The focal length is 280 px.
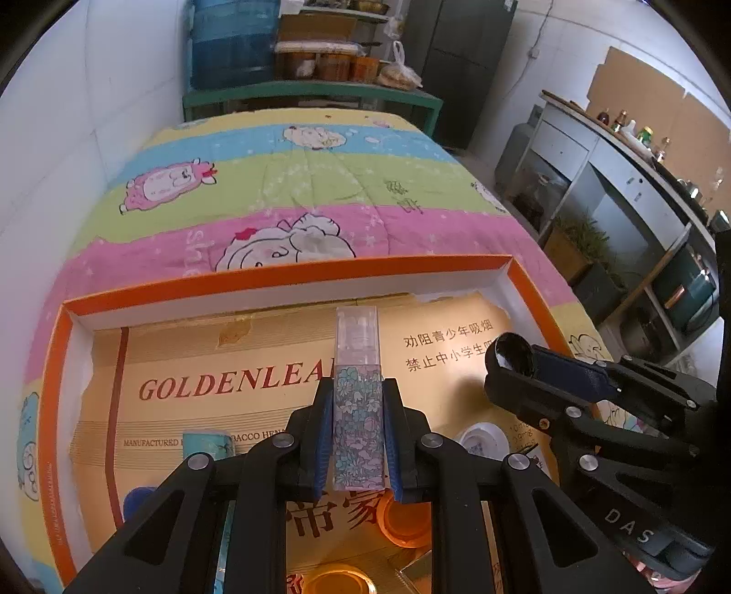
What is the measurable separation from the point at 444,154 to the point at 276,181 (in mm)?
280

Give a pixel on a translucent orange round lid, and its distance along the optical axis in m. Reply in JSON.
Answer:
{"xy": [406, 525], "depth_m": 0.096}

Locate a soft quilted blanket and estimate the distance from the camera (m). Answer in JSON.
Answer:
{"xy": [283, 182], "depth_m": 0.247}

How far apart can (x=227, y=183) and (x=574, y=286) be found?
4.407 feet

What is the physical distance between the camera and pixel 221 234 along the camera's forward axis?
190mm

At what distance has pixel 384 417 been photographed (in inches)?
4.06

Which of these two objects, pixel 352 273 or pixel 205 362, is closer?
pixel 205 362

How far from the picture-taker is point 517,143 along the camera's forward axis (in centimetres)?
121.0

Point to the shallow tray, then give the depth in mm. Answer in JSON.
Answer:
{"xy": [283, 278], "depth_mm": 143}

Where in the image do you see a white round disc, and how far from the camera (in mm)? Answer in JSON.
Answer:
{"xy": [484, 438], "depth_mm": 118}

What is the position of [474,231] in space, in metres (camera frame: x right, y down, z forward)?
(0.112, -0.080, 0.252)

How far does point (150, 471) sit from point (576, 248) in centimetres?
136.9

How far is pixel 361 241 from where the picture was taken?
20.9 cm

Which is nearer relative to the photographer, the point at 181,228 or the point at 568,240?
the point at 181,228

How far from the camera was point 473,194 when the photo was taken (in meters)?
0.305

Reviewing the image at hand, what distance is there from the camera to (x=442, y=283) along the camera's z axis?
18.0 cm

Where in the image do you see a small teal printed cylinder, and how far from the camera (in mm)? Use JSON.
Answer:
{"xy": [208, 446], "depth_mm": 92}

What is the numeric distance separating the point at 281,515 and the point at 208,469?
0.080ft

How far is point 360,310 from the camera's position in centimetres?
13.3

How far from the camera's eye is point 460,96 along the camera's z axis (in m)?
1.460

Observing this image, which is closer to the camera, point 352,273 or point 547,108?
point 352,273

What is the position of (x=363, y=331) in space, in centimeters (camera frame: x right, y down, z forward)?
(0.1, 0.8, 12.6)
